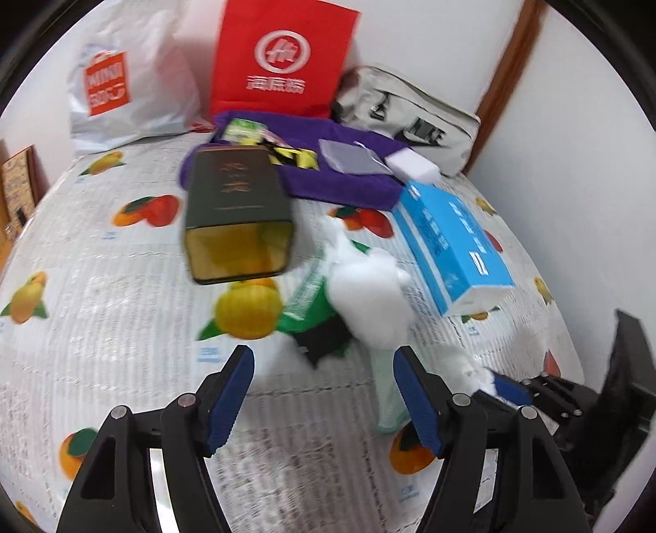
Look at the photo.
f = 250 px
Q1. Find which of the grey Nike pouch at x=410, y=123 and the green wrapper at x=305, y=306 lies farther from the camera.
Options: the green wrapper | the grey Nike pouch
A1. the grey Nike pouch

Q2. Is the dark green tin at x=237, y=217 located more distant from the camera compared to the blue tissue pack at x=448, y=242?
Options: No | Yes
A2. No

Q3. How far away from the viewer does the crumpled white tissue wad at x=371, y=293 sit?
Options: 9.0 cm | 4.6 cm | 17.4 cm | 2.4 cm
A3. 17.4 cm

